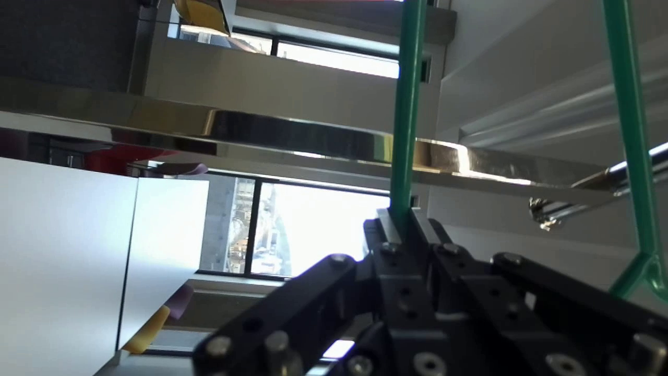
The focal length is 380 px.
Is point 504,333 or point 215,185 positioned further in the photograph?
point 215,185

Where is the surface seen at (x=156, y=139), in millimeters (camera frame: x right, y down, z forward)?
(-116, -33, 249)

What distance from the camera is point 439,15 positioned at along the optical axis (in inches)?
155.00

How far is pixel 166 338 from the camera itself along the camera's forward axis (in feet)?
15.56

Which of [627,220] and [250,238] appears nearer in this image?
[627,220]

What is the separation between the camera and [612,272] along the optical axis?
4.646ft

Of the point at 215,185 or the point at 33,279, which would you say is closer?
the point at 33,279

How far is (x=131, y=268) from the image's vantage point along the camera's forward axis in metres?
2.00

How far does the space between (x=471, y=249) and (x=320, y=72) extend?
235.4 cm

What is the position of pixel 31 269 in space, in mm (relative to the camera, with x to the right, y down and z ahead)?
(-879, 228, 1107)

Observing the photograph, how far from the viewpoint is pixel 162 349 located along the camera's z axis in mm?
4725

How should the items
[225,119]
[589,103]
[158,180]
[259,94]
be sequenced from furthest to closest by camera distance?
[259,94]
[158,180]
[589,103]
[225,119]

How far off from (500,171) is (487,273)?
17.6 cm

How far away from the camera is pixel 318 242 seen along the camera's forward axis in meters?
4.70

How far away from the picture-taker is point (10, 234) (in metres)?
0.98

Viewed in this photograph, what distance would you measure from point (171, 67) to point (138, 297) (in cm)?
260.9

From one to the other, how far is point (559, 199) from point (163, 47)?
4.38 m

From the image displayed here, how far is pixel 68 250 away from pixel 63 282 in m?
0.11

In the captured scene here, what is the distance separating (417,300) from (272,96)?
13.308 feet

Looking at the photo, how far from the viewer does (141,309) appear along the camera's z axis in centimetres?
229.2

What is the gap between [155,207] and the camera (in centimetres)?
227.7

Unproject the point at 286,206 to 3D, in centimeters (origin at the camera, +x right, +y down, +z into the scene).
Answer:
(-59.3, 18.9, 462.6)

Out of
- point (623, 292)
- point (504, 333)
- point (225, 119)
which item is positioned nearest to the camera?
point (504, 333)
